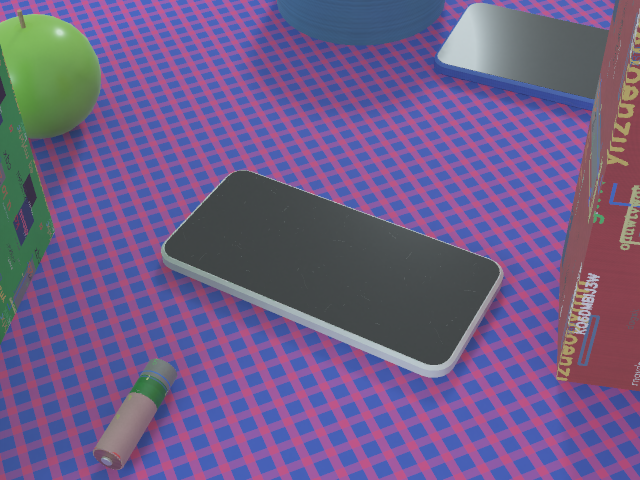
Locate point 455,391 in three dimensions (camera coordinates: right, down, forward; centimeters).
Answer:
(6.0, 6.7, 44.5)

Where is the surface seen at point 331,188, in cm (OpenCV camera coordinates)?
(0.6, -2.8, 54.1)

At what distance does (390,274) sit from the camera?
0.484m

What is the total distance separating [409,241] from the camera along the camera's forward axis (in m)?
0.500

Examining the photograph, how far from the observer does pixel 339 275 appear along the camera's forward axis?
485 mm

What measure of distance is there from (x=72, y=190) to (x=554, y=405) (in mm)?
277

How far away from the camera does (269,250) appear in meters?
0.498

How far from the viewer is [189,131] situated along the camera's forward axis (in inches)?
22.78

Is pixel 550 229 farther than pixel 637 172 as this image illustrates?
Yes

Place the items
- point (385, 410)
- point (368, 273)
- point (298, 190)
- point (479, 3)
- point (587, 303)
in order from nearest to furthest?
point (587, 303) < point (385, 410) < point (368, 273) < point (298, 190) < point (479, 3)

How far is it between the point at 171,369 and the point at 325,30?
0.277 metres

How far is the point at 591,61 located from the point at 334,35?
158 millimetres

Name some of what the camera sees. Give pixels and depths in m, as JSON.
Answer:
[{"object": "phone", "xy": [337, 271], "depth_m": 0.487}]

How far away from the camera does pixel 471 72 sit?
0.600 metres

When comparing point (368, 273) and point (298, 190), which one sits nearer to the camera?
point (368, 273)

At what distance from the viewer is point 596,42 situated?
0.618 m

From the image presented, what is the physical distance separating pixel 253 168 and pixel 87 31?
0.180m

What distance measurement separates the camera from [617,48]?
0.367 meters
